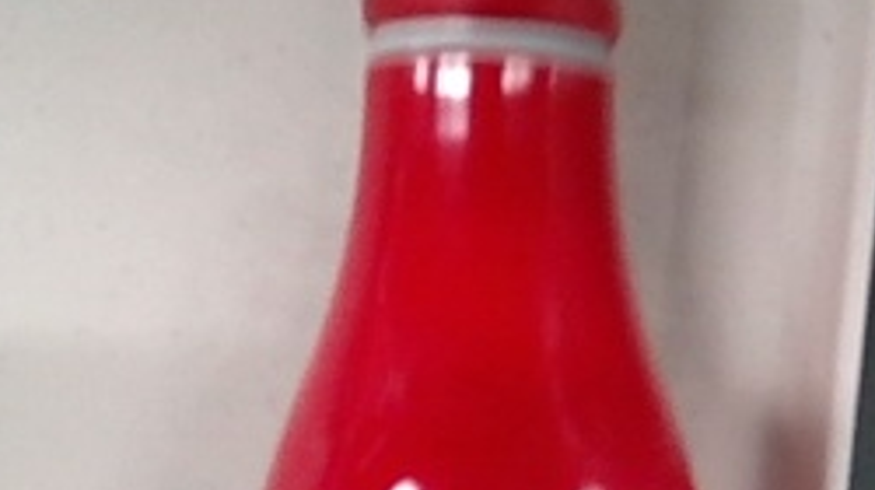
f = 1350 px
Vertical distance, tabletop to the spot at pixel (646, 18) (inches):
0
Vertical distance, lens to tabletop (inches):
7
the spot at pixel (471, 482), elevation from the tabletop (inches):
2
